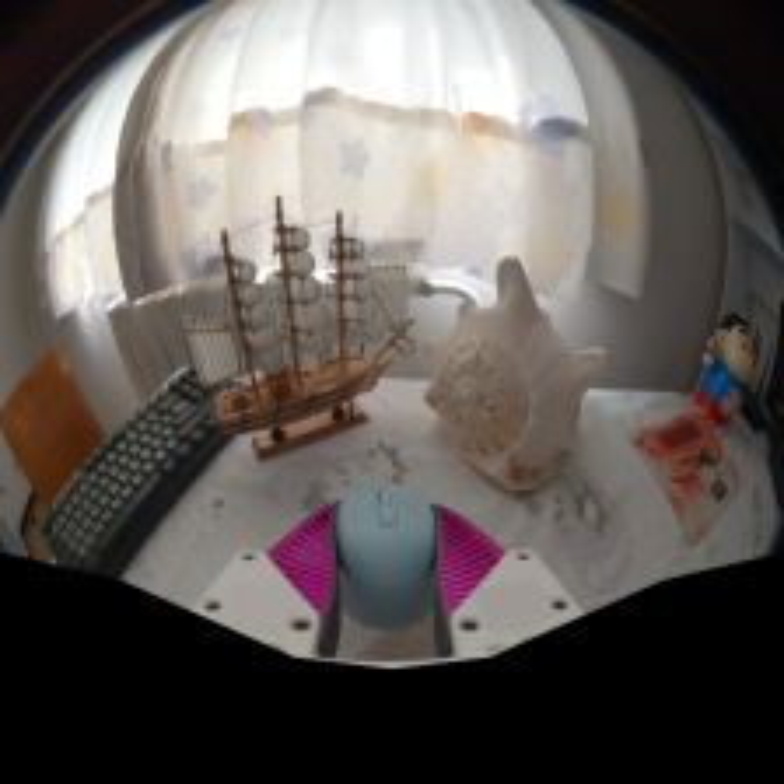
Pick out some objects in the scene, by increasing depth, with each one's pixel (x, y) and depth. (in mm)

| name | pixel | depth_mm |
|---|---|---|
| wooden model sailing ship | [306, 348] | 251 |
| white conch seashell | [505, 390] | 254 |
| white radiator | [162, 334] | 566 |

